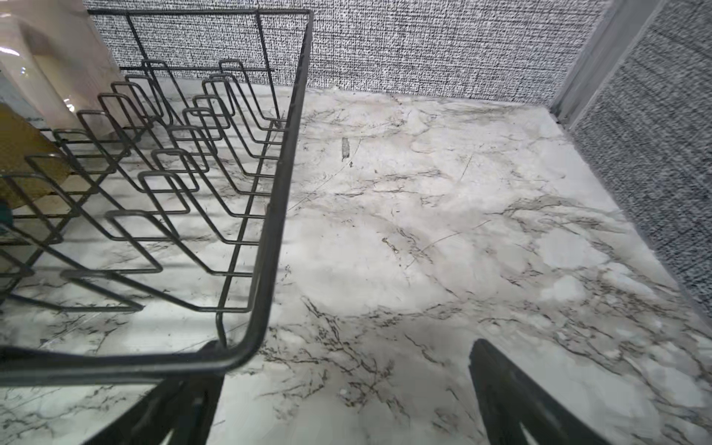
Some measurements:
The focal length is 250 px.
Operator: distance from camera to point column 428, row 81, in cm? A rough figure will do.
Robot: approx. 43 cm
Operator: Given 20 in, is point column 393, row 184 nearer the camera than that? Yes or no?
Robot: yes
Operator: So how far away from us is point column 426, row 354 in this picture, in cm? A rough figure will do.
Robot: approx. 17 cm
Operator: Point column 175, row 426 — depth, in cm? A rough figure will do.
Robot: approx. 7 cm
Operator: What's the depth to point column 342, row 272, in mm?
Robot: approx. 205 mm
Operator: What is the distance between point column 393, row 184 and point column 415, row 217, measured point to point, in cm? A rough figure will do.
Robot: approx. 5 cm
